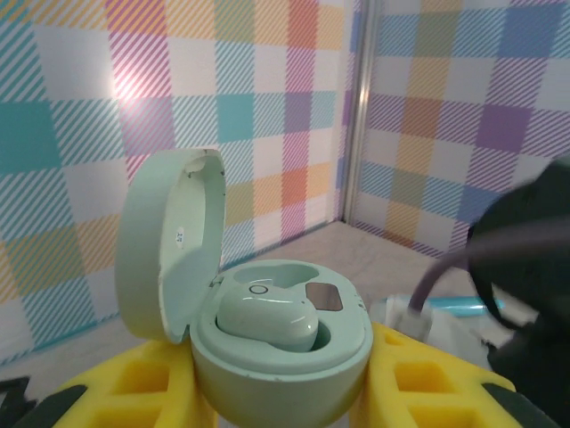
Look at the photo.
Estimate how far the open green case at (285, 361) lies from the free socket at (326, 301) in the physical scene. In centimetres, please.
approx 2.7 cm

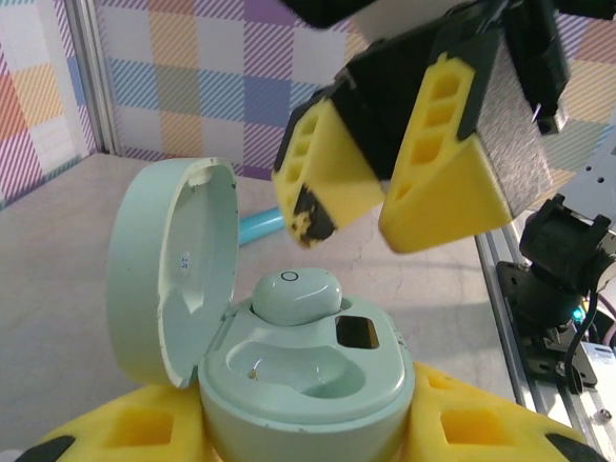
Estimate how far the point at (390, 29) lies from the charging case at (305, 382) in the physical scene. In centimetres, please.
approx 15.7 cm

